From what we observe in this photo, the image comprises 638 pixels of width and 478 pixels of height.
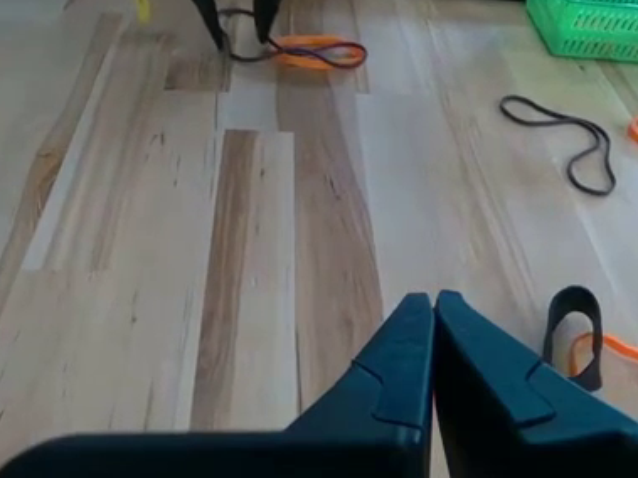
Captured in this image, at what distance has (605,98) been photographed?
41.7 centimetres

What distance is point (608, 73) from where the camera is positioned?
1.452ft

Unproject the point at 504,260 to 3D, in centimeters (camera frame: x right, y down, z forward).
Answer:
(10.6, 1.2, 30.1)

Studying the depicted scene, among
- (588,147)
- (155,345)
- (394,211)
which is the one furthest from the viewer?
(588,147)

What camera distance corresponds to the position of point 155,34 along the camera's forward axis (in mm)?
426

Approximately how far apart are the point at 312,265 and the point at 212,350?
0.068 metres

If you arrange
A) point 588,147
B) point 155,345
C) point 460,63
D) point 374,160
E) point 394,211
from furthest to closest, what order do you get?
1. point 460,63
2. point 588,147
3. point 374,160
4. point 394,211
5. point 155,345

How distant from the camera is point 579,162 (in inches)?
14.26

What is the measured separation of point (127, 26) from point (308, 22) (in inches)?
5.55

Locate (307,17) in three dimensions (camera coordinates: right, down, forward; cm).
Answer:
(-0.9, -18.8, 46.1)

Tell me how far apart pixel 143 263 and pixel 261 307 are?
65 mm

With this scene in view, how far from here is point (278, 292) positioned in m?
0.280

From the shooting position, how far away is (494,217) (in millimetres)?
322

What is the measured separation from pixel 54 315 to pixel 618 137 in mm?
381

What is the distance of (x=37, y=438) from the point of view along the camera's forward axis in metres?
0.230

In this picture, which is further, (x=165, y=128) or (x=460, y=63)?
(x=460, y=63)

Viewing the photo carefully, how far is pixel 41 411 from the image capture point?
9.32 inches

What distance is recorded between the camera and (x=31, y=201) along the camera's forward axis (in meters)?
0.310

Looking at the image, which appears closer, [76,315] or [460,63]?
[76,315]

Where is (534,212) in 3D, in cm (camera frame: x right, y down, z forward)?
(13.5, -1.6, 32.8)

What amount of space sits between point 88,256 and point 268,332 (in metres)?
0.100

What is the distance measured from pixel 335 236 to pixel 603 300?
0.153 metres
